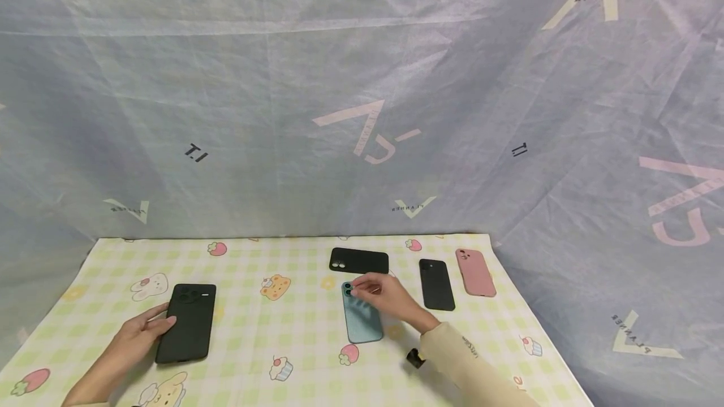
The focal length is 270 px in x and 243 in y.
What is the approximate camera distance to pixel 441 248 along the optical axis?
755 mm

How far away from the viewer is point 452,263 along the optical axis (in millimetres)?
715

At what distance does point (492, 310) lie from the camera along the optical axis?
618 mm

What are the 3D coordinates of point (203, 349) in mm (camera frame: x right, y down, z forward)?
(-285, 293, 483)

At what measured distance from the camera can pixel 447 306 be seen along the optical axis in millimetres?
613

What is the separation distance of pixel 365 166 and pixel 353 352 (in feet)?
1.31

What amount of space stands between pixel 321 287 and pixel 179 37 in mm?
540

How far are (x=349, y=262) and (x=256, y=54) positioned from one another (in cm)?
51.5

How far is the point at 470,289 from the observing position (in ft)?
2.15

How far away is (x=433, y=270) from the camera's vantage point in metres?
0.69

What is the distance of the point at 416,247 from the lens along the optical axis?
0.75 metres

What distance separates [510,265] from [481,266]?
0.10 metres

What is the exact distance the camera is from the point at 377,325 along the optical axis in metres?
0.56

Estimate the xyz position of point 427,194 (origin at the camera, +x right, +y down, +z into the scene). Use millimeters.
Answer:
(162, -23, 658)

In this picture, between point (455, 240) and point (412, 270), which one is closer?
point (412, 270)

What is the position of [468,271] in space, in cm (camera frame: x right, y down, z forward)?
(27.9, 19.7, 69.7)

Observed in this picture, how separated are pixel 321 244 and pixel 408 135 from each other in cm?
39.2

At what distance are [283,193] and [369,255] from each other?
29.7 cm

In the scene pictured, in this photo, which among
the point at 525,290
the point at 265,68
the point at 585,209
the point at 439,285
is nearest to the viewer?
the point at 265,68

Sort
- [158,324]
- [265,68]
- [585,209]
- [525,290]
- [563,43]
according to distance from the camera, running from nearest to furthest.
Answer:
[265,68] → [563,43] → [158,324] → [585,209] → [525,290]

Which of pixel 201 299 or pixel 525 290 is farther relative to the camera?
pixel 525 290

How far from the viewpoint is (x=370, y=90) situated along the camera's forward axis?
0.40 meters

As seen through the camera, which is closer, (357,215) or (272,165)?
(272,165)
